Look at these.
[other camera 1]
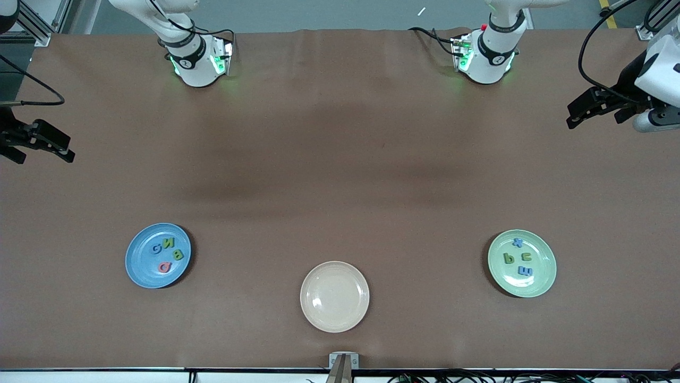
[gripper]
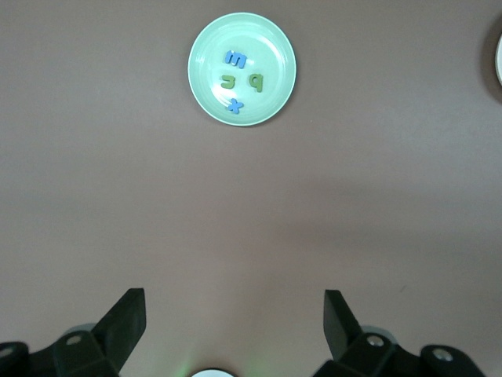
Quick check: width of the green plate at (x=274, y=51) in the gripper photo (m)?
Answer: 0.201 metres
